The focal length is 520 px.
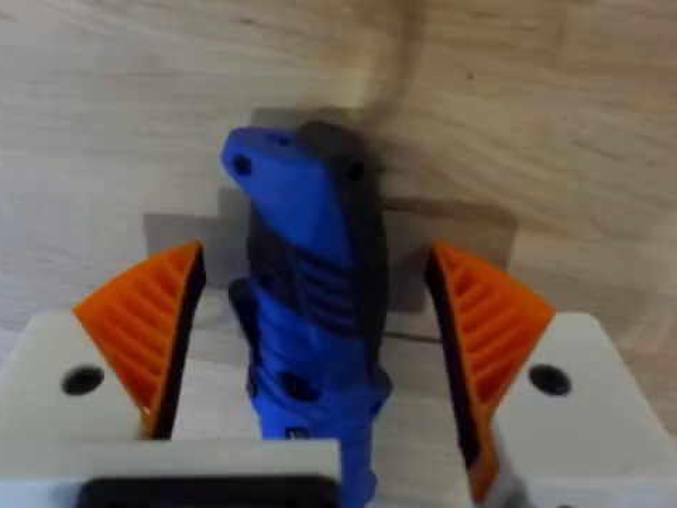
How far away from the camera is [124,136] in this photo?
19.6 cm

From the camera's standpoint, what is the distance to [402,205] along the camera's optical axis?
0.690 ft

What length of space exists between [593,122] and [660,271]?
77mm

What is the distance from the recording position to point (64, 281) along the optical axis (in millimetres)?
234

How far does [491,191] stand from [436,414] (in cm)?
12.7

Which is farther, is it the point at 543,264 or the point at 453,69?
the point at 543,264

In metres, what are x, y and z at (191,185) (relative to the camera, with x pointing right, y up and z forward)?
(-0.060, 0.028, 0.207)

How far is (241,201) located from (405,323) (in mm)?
94

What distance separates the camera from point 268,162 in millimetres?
188

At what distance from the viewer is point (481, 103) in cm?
18.8

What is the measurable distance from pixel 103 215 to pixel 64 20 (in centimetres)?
7.7

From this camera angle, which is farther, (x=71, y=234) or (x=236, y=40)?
(x=71, y=234)

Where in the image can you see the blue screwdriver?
(308, 304)

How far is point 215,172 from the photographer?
204 mm

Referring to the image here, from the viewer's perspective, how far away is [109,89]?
0.186m

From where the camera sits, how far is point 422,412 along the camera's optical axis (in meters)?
0.272

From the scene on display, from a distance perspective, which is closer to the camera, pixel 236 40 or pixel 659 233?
pixel 236 40

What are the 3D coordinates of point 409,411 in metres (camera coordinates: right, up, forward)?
(0.036, -0.082, 0.272)
